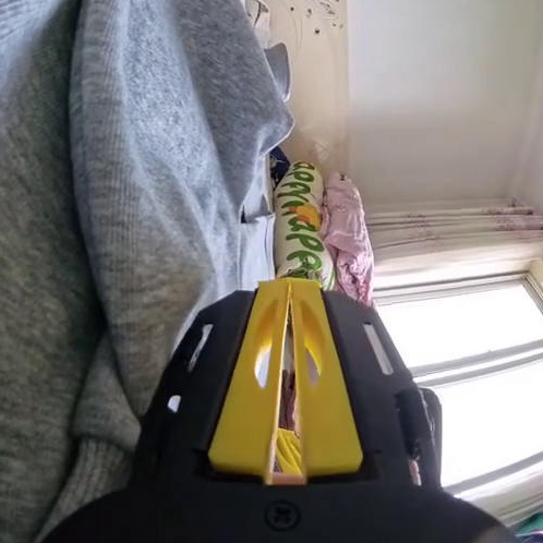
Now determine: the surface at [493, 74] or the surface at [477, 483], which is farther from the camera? surface at [493, 74]
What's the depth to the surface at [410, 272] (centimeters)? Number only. 218
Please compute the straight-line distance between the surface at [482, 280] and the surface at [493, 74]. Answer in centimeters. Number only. 182
